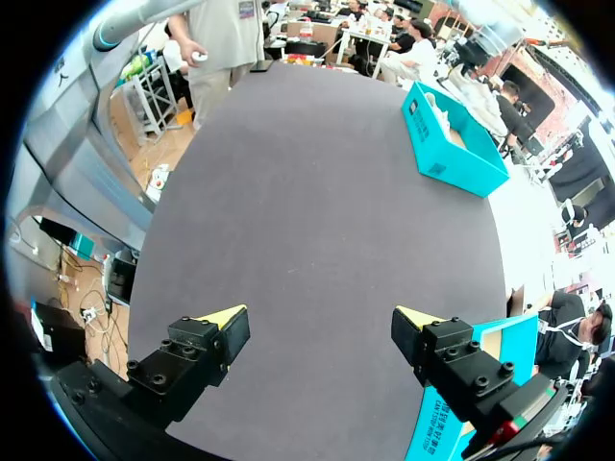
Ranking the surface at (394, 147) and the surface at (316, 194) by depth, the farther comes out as the surface at (394, 147).
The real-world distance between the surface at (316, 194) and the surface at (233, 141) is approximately 267 millimetres.
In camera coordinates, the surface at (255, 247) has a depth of 360 millimetres.
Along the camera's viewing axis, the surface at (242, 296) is 325 millimetres out.
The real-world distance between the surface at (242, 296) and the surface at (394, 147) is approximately 543 millimetres.
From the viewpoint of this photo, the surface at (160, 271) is 308 millimetres away.
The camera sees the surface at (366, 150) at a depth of 497 millimetres.
